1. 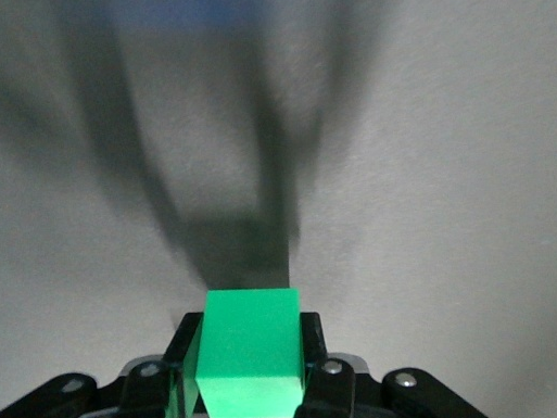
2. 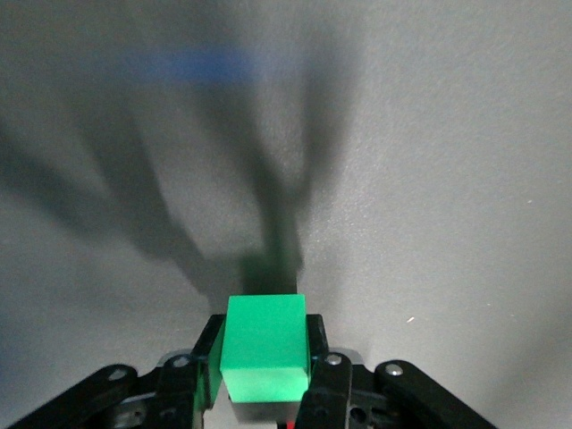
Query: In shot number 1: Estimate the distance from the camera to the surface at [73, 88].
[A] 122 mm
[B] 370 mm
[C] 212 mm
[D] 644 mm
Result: A
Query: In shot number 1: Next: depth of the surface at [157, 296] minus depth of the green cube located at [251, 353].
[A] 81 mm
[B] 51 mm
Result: B
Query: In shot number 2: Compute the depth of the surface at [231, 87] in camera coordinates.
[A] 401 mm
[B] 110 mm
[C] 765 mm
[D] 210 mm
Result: B
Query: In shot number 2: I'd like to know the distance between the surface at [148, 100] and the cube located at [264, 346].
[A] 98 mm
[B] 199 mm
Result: A
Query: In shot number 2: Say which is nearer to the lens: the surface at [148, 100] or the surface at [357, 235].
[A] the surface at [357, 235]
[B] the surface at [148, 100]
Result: B
